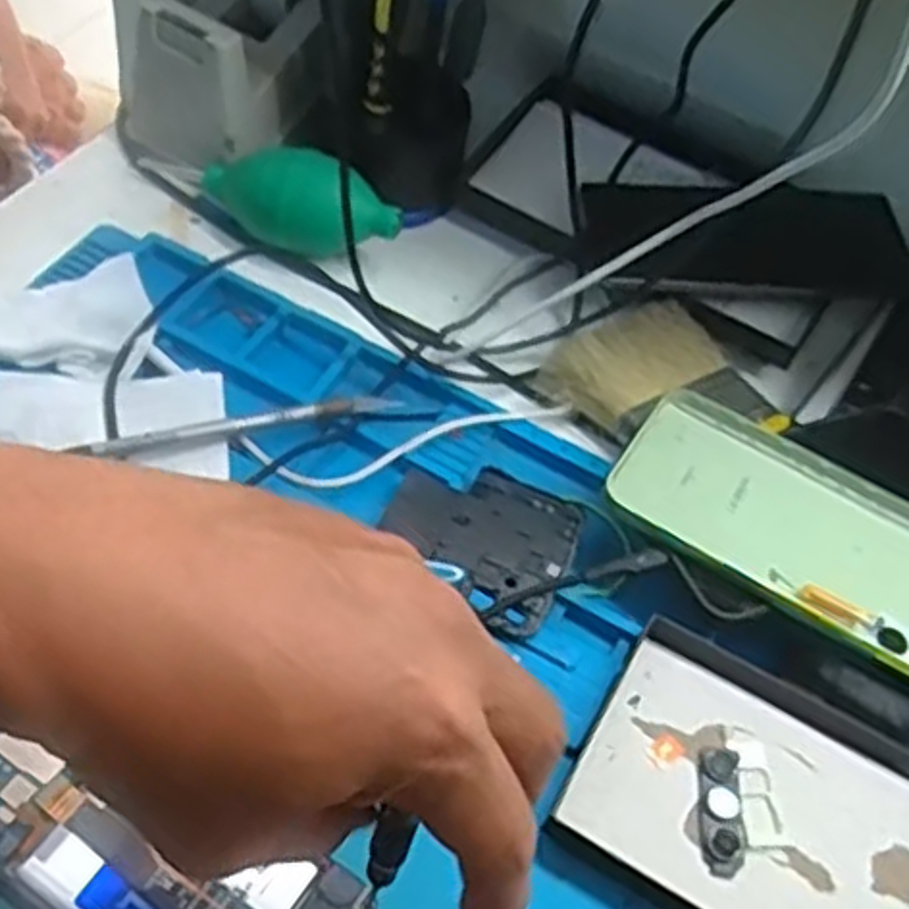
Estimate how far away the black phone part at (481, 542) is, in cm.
46.8
